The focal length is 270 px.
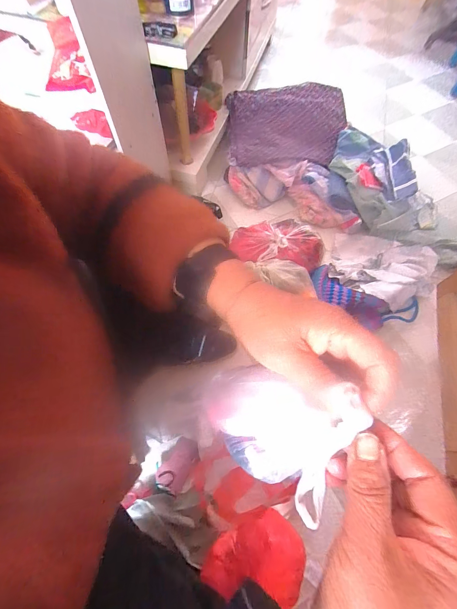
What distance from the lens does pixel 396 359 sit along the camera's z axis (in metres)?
0.736

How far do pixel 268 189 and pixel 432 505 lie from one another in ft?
3.116

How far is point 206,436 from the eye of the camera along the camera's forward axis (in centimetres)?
60.3

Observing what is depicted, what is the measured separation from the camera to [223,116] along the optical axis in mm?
979

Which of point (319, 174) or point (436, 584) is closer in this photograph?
point (436, 584)

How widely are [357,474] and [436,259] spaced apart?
93.0 centimetres

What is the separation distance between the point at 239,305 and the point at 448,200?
3.733 feet

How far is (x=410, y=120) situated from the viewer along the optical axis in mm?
1149

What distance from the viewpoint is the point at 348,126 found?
38.78 inches

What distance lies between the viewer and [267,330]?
0.190 meters

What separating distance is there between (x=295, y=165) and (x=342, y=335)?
0.907m

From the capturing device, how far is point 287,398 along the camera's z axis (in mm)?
192

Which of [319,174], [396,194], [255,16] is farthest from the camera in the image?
[255,16]

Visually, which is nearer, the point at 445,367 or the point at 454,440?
the point at 454,440

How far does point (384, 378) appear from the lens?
0.163m

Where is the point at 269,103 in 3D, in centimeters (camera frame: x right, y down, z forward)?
(15.0, -73.0, 97.2)

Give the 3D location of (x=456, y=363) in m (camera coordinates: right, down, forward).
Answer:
(0.443, 0.115, 0.519)

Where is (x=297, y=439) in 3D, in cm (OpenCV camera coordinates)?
(4.9, 9.6, 18.9)

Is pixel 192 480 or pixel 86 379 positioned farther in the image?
pixel 192 480

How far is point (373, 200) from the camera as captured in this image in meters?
0.857

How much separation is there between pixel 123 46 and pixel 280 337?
2.405 ft

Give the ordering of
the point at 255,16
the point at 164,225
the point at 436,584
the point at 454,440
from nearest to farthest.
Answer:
the point at 436,584 < the point at 164,225 < the point at 454,440 < the point at 255,16

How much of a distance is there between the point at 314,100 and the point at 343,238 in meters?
0.531
